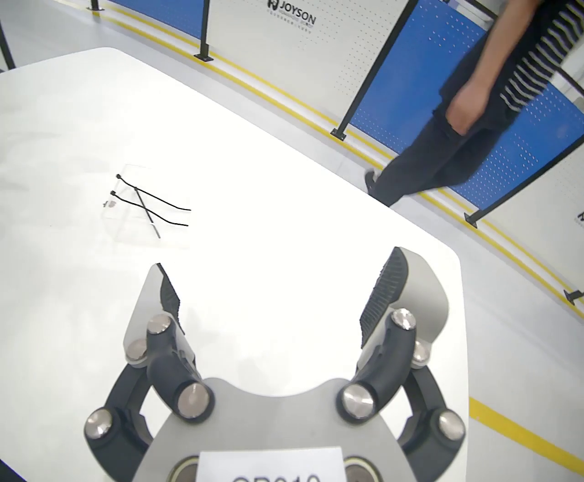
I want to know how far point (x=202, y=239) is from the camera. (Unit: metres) 0.296m.
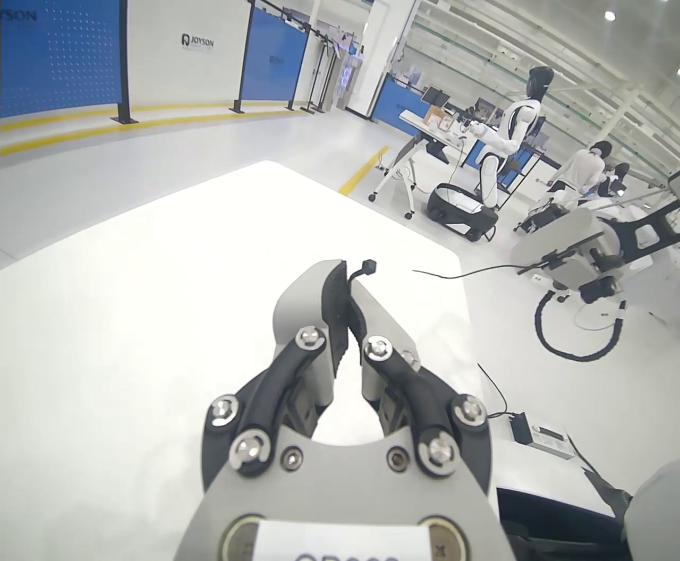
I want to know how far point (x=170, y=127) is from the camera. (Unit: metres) 2.004m.
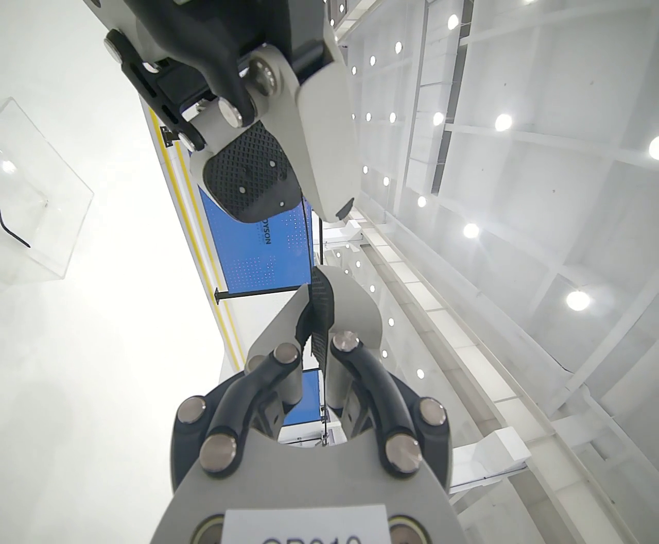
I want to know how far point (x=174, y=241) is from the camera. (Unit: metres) 0.465m.
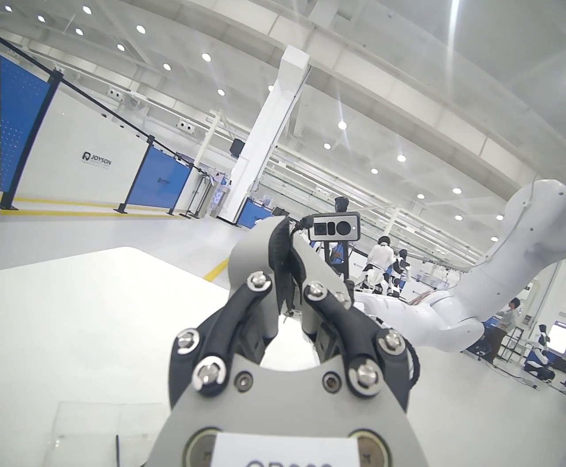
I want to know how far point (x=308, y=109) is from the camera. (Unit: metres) 4.813m.
